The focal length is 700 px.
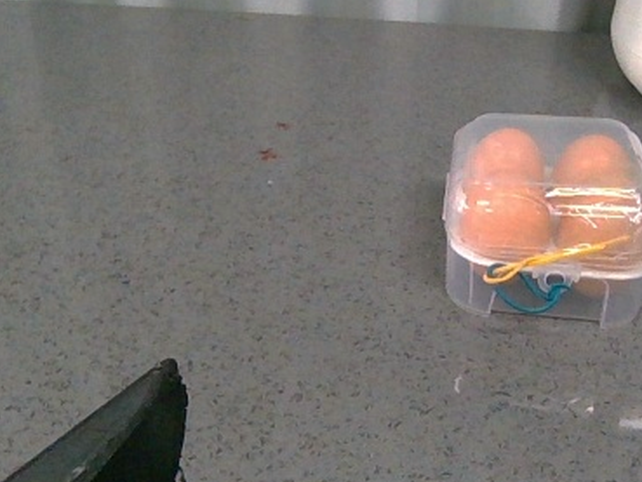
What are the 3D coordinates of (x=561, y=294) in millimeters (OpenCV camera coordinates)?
(111, 25, 309)

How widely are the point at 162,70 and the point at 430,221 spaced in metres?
0.320

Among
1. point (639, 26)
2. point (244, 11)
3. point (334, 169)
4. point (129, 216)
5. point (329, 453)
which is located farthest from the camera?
point (244, 11)

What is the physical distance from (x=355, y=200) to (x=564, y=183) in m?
0.135

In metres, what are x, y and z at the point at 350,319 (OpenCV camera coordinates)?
(0.015, 0.036, 0.324)

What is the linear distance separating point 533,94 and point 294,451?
407 millimetres

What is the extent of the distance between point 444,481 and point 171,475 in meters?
0.171

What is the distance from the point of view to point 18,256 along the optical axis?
0.373 metres

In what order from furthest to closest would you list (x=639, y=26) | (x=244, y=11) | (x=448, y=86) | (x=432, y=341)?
(x=244, y=11), (x=448, y=86), (x=639, y=26), (x=432, y=341)

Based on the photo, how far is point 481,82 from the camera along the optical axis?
588 millimetres

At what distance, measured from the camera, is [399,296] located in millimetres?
339

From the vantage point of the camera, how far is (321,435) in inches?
10.52

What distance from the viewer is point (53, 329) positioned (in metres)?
0.325

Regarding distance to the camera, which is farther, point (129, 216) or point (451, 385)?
point (129, 216)

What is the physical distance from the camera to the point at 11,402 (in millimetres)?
288

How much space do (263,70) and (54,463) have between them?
0.559 meters

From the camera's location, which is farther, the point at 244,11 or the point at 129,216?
the point at 244,11

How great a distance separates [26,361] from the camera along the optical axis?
0.308 metres

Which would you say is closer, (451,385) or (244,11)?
(451,385)

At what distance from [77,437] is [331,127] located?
0.436 m

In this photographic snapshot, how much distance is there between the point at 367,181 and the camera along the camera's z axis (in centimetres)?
43.8

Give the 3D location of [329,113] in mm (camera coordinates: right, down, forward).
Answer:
(8, -96, 528)

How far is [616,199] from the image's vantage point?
29.7 centimetres
